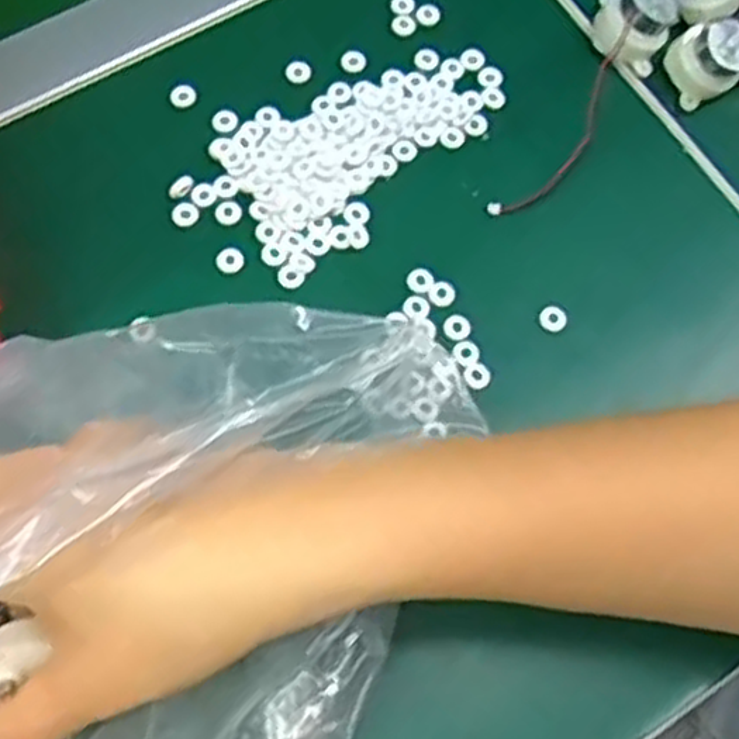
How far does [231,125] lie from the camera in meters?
0.43

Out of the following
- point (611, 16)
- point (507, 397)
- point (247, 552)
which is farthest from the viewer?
point (611, 16)

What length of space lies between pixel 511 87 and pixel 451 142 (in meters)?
0.04

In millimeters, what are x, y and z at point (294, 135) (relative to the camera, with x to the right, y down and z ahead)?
(-33, -102, 427)

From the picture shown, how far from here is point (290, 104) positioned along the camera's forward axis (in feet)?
1.45

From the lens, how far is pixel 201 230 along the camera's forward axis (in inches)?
16.42

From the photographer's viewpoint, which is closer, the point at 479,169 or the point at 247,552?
the point at 247,552

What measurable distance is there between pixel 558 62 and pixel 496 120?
0.05 meters

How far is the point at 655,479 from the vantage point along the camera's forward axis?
307mm

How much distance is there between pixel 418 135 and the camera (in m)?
0.43

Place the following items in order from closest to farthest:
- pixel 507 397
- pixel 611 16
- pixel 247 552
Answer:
1. pixel 247 552
2. pixel 507 397
3. pixel 611 16

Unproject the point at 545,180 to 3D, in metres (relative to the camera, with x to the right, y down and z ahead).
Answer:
(0.078, -0.084, 0.437)

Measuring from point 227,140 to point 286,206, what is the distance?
0.142ft

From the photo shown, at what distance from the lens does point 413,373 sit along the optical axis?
40.3 centimetres

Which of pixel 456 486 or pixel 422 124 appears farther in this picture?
pixel 422 124

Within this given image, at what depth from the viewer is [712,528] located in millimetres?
310

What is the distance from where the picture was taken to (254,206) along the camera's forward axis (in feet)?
1.37

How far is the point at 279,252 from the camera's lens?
0.41 meters

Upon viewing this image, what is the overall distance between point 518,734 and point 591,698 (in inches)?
1.18

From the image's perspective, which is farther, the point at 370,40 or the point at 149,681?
the point at 370,40

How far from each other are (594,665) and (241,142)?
0.842 ft

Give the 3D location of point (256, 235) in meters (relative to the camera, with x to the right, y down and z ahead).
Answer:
(-0.048, -0.057, 0.417)

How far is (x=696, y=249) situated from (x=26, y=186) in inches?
11.34
